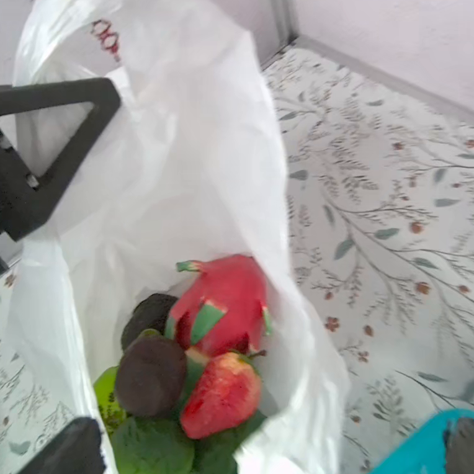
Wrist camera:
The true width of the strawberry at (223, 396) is 5.2 cm.
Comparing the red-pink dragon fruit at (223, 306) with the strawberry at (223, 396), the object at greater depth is the red-pink dragon fruit.
